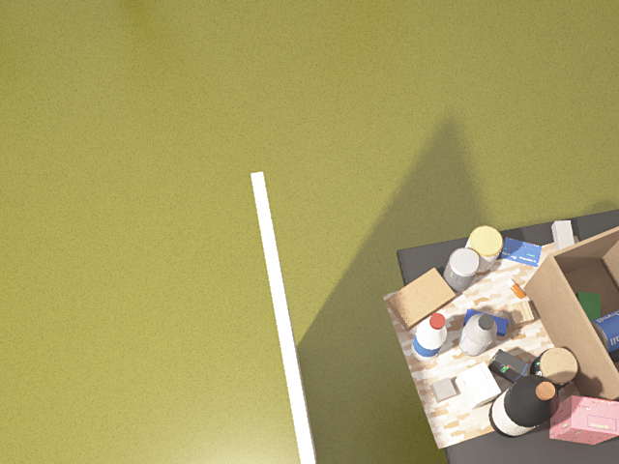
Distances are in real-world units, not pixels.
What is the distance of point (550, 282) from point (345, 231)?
4.052 ft

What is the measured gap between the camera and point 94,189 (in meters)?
2.846

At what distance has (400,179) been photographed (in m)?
2.824

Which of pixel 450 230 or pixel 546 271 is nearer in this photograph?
pixel 546 271

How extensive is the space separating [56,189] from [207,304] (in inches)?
29.29

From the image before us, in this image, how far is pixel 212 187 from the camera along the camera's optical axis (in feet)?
9.304

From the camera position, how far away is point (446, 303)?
1.705m

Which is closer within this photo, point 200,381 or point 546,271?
point 546,271

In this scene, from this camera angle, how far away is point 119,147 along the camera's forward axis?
2.911m

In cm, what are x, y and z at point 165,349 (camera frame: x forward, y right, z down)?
(260.8, -49.2, 40.2)

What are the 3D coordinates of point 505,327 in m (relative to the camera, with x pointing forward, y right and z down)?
(1.687, 0.434, 0.211)

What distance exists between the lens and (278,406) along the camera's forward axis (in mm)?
2523

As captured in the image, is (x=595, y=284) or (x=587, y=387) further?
(x=595, y=284)

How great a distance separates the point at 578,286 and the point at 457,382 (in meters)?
0.370

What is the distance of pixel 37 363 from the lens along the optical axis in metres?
2.602

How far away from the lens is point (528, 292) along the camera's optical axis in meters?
1.720

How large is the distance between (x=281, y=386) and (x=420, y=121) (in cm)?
113.3
